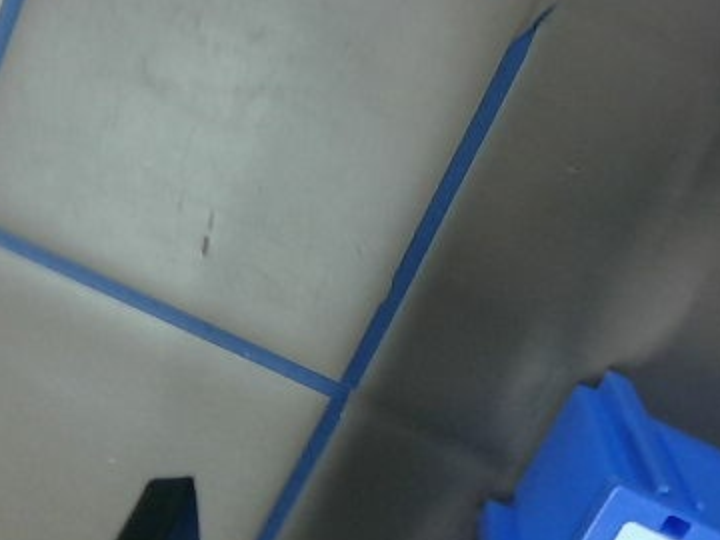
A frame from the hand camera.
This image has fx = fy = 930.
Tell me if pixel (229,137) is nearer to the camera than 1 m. Yes.
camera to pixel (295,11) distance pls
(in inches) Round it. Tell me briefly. In this image, the depth of pixel (295,11) is roughly 18 in.
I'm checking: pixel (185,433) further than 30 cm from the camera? Yes.
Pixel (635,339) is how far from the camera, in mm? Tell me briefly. The camera sees pixel (635,339) at a depth of 486 mm.
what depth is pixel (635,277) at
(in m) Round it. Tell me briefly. The distance between the lens and pixel (635,277) is 0.48 m.
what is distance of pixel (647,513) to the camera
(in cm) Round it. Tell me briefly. Pixel (647,513) appears at a camera distance of 37 cm.
